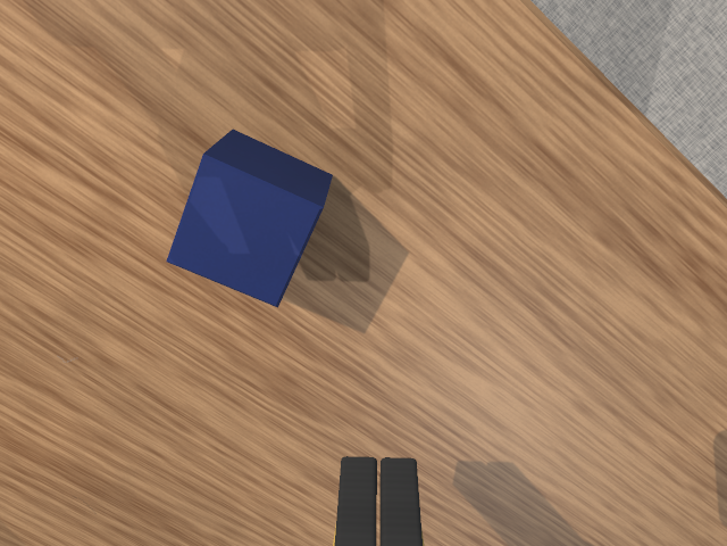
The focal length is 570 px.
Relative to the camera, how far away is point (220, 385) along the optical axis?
19.5 centimetres

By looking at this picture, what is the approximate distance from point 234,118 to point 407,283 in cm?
7.0

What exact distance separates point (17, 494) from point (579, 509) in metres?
0.216

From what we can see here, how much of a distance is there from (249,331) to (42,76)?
9.3 cm

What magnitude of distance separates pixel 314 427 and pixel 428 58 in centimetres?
12.8

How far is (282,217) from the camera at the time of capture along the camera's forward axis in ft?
0.447

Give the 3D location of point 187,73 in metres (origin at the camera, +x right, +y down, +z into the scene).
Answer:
(-0.047, -0.053, 0.152)

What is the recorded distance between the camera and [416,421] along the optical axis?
0.654 feet

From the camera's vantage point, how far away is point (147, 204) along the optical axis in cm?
16.8

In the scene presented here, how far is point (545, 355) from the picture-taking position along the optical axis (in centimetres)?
18.6

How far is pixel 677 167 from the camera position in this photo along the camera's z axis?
0.159 meters

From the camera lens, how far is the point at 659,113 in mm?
1025

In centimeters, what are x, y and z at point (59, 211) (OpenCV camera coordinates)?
(-9.1, -1.8, 16.9)

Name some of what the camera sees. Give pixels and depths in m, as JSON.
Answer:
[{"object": "block", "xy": [249, 216], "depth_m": 0.136}]

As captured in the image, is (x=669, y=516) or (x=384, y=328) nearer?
(x=384, y=328)

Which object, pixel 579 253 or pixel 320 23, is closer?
pixel 320 23

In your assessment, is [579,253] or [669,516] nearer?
[579,253]

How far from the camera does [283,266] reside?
0.142m
